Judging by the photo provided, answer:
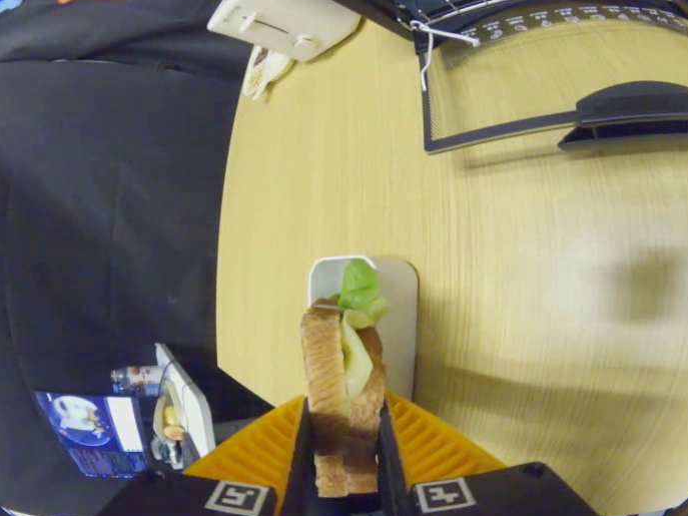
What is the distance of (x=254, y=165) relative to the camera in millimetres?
426

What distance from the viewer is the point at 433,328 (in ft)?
0.685

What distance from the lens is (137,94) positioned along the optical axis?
62.1 centimetres

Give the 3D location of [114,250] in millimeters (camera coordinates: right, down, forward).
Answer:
(-628, -33, 743)

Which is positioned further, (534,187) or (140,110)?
(140,110)

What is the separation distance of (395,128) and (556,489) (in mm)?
280

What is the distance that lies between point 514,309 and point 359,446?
124mm

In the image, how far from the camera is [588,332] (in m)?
0.137

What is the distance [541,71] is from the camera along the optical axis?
0.517 ft

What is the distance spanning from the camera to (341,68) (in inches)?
12.48

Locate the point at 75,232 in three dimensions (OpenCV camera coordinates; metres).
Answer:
(-0.715, -0.092, 0.658)

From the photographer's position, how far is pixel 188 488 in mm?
57

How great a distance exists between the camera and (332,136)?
311mm

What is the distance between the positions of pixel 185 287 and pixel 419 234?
84.2 centimetres

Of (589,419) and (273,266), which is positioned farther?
(273,266)

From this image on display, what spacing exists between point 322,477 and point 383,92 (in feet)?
1.068

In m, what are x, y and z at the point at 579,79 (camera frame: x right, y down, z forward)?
(0.151, -0.136, 0.138)

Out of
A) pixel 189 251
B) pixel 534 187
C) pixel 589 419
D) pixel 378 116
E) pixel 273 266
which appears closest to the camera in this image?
pixel 589 419

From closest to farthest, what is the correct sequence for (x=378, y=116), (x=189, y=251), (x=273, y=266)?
1. (x=378, y=116)
2. (x=273, y=266)
3. (x=189, y=251)

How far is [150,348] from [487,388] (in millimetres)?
980

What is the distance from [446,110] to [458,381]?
8.64 inches

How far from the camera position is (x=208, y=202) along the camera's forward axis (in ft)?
2.795

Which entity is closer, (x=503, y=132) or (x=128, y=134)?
(x=503, y=132)
